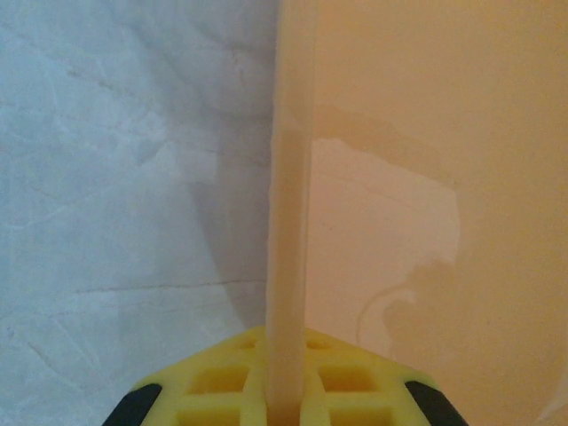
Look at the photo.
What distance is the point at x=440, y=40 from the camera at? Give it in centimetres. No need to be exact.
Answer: Approximately 14 centimetres
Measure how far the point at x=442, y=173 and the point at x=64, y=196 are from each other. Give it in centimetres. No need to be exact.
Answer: Approximately 14 centimetres
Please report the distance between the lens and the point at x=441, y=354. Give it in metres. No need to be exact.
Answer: Approximately 0.15 metres
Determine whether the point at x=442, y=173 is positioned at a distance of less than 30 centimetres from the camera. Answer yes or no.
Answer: Yes
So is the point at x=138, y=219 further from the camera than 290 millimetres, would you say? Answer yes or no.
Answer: No
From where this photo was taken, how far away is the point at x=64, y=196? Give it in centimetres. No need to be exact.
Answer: Approximately 11 centimetres
